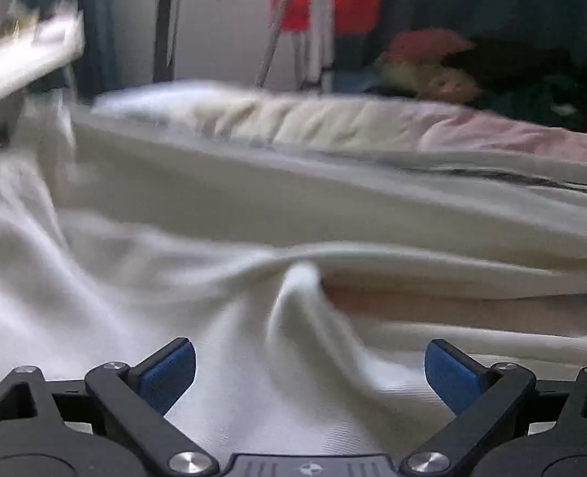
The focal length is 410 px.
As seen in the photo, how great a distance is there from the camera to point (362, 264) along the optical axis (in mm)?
277

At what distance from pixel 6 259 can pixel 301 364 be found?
23.7cm

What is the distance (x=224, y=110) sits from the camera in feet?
1.73

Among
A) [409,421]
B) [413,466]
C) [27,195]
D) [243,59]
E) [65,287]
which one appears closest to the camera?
[413,466]

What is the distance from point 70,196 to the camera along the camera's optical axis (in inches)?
14.04

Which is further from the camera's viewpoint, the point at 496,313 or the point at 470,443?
the point at 496,313

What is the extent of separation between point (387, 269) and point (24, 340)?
0.836ft

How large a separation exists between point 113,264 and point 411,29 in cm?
151.9

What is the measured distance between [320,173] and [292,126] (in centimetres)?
20.7

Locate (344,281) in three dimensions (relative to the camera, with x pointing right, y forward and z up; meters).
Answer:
(0.036, 0.286, -0.030)

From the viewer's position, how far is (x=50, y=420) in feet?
0.21

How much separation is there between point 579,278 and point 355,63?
129.1cm

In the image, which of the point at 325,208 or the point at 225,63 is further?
the point at 225,63

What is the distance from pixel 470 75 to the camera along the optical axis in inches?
45.89

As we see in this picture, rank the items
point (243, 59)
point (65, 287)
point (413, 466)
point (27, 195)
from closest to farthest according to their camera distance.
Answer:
point (413, 466)
point (65, 287)
point (27, 195)
point (243, 59)

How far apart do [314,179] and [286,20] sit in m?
0.99

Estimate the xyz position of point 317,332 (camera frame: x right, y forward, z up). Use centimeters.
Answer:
(1.3, 22.5, -5.3)

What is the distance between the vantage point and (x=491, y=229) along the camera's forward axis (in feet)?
1.01

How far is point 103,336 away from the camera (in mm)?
245

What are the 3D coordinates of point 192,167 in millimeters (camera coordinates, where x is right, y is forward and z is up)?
(-92, 360, 64)

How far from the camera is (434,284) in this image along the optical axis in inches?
11.10

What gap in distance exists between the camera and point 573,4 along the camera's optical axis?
1193mm

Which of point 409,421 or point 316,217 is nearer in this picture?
point 409,421
